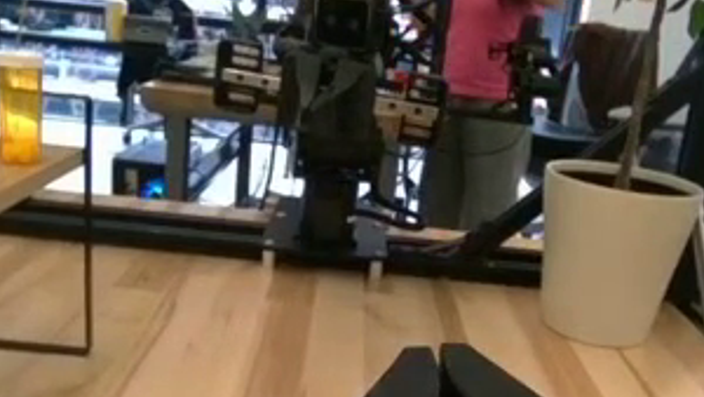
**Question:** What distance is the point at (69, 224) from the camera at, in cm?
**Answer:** 77.4 cm

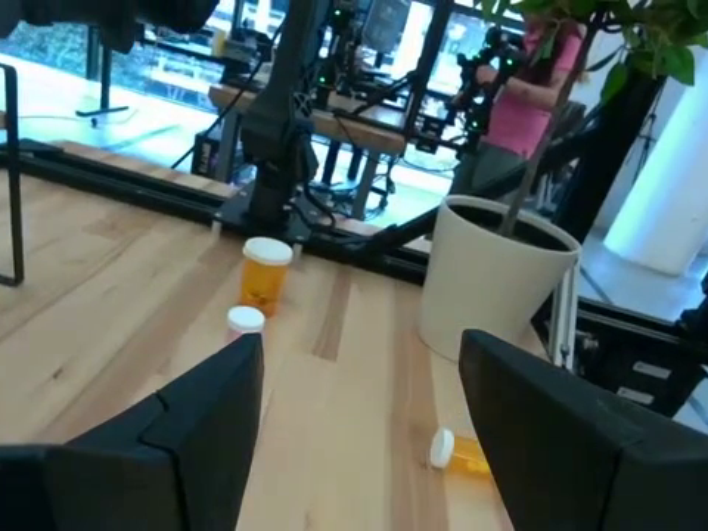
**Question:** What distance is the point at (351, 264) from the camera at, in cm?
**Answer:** 62.3 cm

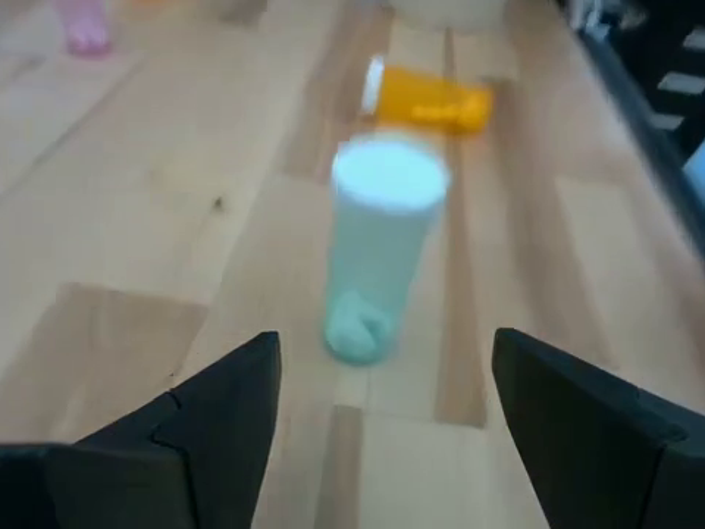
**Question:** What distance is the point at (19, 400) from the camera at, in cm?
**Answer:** 12.2 cm

